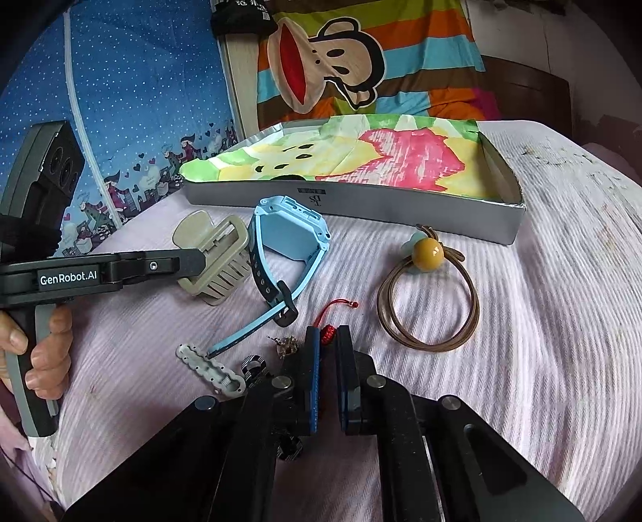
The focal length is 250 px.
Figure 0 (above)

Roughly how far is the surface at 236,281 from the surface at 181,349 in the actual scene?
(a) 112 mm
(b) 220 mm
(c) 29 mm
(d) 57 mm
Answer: (d) 57 mm
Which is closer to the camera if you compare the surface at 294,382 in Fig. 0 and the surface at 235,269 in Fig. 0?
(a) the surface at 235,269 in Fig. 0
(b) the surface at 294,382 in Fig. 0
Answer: (b) the surface at 294,382 in Fig. 0
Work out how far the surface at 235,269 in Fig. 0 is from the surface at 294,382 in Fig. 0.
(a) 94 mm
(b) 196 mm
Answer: (a) 94 mm
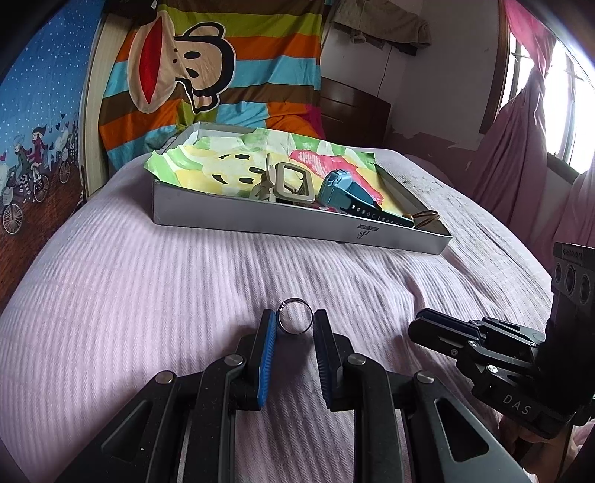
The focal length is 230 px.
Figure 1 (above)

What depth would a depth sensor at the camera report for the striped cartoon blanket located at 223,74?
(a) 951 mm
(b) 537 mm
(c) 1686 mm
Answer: (a) 951 mm
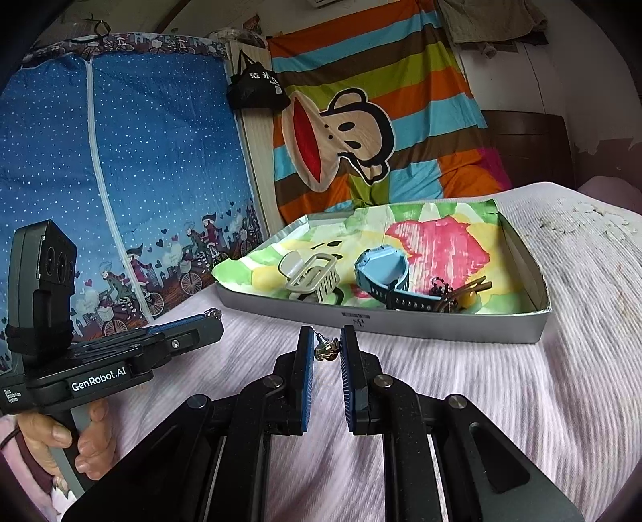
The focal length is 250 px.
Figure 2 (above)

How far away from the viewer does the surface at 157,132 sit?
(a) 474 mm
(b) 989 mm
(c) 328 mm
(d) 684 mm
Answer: (d) 684 mm
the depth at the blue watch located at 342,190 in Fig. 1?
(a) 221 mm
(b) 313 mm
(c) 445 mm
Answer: (a) 221 mm
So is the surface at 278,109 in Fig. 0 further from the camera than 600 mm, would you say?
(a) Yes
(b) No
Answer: (a) Yes
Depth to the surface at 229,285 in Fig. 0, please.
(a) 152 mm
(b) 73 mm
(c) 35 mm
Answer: (a) 152 mm
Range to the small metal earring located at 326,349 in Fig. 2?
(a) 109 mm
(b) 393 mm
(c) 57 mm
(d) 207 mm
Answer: (a) 109 mm
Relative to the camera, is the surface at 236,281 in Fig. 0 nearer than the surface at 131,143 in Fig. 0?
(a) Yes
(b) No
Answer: (a) Yes
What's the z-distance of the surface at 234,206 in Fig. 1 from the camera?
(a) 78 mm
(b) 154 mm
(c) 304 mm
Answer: (b) 154 mm
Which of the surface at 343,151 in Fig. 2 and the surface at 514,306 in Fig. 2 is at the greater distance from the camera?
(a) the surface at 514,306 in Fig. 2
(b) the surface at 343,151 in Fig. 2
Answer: (b) the surface at 343,151 in Fig. 2
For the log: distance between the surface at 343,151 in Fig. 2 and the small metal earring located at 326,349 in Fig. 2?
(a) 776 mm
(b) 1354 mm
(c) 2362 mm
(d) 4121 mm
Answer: (b) 1354 mm
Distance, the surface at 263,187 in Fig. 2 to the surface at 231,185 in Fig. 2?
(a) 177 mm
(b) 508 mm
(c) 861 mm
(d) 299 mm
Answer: (d) 299 mm
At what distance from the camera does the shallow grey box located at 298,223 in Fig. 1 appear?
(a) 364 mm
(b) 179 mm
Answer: (b) 179 mm
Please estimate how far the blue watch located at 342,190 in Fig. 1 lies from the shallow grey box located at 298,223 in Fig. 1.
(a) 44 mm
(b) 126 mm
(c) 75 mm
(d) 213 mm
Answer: (c) 75 mm
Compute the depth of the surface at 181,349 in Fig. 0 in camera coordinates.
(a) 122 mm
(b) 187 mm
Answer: (a) 122 mm
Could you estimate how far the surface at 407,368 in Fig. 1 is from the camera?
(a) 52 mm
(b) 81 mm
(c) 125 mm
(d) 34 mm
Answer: (c) 125 mm
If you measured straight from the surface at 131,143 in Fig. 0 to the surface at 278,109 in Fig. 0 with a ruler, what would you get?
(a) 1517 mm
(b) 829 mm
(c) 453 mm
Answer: (b) 829 mm
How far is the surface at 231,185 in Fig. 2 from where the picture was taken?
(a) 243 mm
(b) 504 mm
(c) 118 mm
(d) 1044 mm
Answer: (d) 1044 mm
